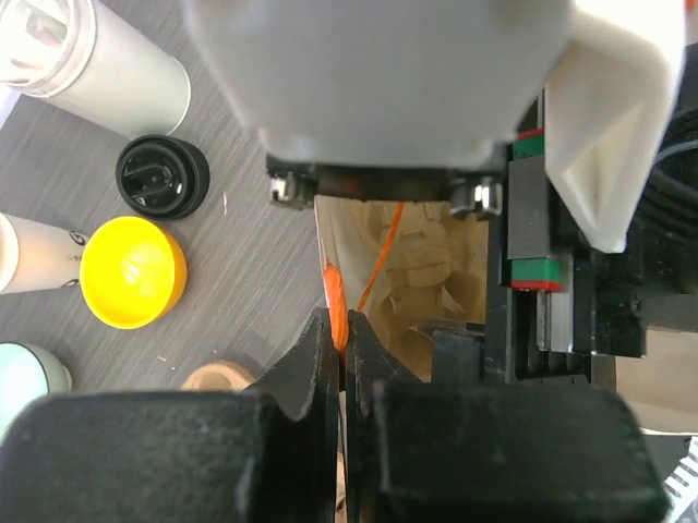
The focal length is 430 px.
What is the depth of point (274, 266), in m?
0.446
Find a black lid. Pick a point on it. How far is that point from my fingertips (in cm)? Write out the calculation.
Where the fingertips would meet: at (340, 316), depth ≈ 14.9 cm
Black lid: at (164, 179), depth ≈ 43.5 cm
Forward = object depth − fingertip depth = 43.5 − 14.9 = 28.6 cm
Right of the fingertips ≈ -18.6 cm
Down from the fingertips ≈ -10.5 cm
Straight-line distance = √(forward² + right² + down²) = √(28.6² + (-18.6)² + (-10.5)²) = 35.7 cm
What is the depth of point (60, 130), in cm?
52.2
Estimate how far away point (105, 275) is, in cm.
44.4
